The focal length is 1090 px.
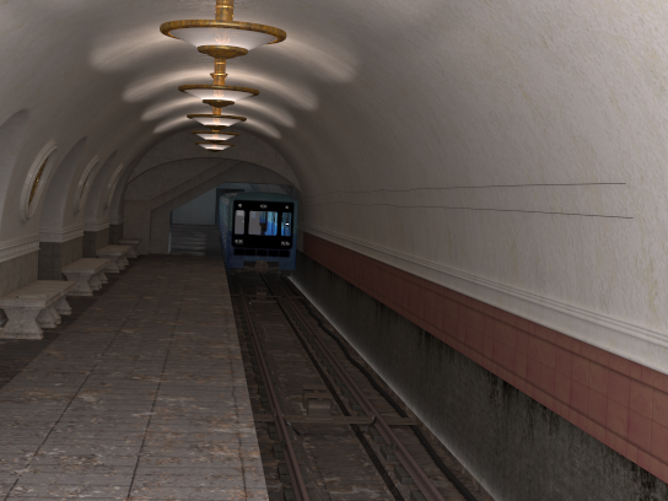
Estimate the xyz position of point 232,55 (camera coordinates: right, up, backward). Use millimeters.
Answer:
(-802, 1541, -8559)

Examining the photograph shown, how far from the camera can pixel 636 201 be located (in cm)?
715

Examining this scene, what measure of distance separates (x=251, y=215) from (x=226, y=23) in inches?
1020

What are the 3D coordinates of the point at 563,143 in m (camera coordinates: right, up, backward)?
(1.71, 0.81, -8.15)

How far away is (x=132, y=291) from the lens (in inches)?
840

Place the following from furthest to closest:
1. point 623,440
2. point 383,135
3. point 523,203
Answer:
point 383,135 → point 523,203 → point 623,440

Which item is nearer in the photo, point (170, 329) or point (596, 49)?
point (596, 49)

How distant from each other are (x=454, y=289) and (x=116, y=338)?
15.5 ft

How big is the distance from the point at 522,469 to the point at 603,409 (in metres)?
2.47

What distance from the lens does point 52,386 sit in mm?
10837

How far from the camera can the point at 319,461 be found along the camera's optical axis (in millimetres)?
13081

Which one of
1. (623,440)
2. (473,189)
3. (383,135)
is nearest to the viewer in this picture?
(623,440)

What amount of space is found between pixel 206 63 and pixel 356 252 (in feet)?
20.0

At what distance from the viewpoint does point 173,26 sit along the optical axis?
8.25m

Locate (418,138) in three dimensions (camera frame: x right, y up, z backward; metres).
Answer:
(1.01, 1.35, -13.02)

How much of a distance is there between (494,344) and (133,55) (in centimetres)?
629

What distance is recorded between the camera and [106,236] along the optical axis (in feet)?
93.1

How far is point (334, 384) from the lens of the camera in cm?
1776

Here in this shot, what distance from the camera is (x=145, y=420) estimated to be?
30.9 feet

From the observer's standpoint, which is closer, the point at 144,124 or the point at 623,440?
the point at 623,440

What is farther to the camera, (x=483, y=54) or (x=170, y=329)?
(x=170, y=329)

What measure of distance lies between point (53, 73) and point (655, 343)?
7622mm

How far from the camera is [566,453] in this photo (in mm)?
9094
